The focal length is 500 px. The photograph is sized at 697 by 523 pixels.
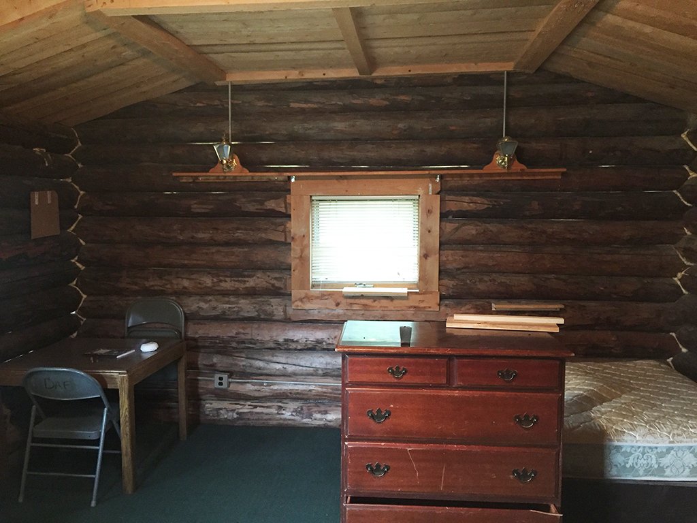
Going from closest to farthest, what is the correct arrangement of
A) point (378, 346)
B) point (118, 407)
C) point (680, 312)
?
point (378, 346) < point (118, 407) < point (680, 312)

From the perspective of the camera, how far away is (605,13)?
3.07m

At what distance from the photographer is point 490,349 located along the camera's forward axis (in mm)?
2545

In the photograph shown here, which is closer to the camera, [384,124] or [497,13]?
[497,13]

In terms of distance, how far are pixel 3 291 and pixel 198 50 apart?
2402 mm

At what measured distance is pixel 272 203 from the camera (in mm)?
4602

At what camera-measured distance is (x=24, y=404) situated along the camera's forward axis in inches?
161

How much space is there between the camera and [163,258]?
4.75 metres

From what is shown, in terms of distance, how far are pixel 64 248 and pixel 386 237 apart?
9.64 ft

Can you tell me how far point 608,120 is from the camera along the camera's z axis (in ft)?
14.1

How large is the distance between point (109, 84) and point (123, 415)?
2628mm

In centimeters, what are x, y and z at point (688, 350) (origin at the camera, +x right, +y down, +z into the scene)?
(290, 76, 431)

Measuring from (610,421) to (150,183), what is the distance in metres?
4.18

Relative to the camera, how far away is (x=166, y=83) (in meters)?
4.45

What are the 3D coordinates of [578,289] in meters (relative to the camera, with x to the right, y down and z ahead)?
(2.01, 0.24, 4.41)

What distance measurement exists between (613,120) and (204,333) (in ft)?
13.5

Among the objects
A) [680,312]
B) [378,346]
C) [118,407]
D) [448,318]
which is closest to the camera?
[378,346]

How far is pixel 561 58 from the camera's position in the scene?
400 cm

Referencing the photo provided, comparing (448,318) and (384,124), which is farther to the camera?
(384,124)

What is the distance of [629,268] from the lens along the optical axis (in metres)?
4.39

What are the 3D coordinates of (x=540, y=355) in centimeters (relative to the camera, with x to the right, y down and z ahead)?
(96, 47, 251)

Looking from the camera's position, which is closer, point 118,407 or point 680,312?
point 118,407

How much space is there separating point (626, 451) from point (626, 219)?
2.18 m
